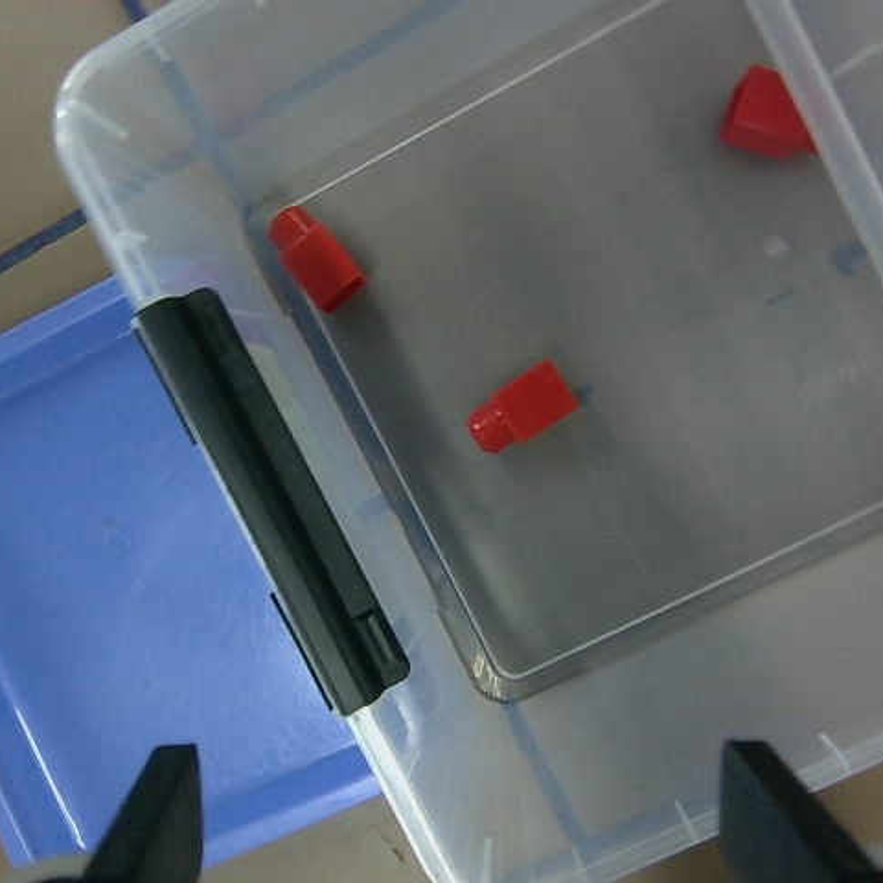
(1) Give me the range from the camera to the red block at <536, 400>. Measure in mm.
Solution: 458 millimeters
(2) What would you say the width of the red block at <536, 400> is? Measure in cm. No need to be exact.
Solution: 3 centimeters
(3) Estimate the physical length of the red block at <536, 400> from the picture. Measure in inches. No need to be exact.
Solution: 2 inches
